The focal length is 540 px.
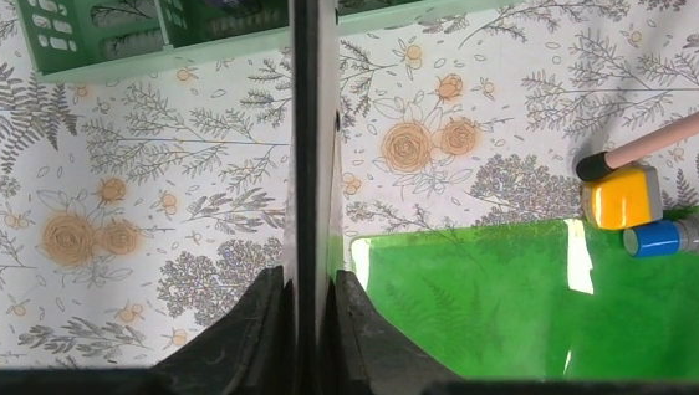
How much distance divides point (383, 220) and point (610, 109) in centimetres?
19.7

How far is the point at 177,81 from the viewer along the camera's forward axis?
1.310ft

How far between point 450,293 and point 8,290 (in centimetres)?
36.8

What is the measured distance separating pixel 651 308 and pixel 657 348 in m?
0.039

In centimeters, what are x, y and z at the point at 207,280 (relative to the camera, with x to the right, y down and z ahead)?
(-11.8, 6.8, 43.2)

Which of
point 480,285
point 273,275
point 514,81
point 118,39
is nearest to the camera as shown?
point 273,275

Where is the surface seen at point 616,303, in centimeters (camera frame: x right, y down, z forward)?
(22.6, 9.1, 46.5)

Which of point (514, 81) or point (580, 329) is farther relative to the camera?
point (580, 329)

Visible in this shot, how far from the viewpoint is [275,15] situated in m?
0.392

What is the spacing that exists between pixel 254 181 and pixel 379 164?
0.100 meters

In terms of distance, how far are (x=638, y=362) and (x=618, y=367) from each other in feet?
0.059

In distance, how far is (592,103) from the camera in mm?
429

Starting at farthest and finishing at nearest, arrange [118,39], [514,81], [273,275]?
[514,81], [118,39], [273,275]

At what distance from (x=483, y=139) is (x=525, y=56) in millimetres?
69

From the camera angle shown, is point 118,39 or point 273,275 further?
point 118,39

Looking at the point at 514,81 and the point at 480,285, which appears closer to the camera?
the point at 514,81

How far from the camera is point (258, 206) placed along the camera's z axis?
424 mm

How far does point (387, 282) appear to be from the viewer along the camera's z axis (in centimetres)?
44.5

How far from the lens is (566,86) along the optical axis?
42.4cm

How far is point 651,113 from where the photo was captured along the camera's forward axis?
17.11 inches

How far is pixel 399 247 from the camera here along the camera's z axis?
0.440m

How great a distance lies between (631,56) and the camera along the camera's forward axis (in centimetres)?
42.4

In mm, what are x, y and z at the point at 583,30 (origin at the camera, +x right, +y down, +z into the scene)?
(176, -126, 417)
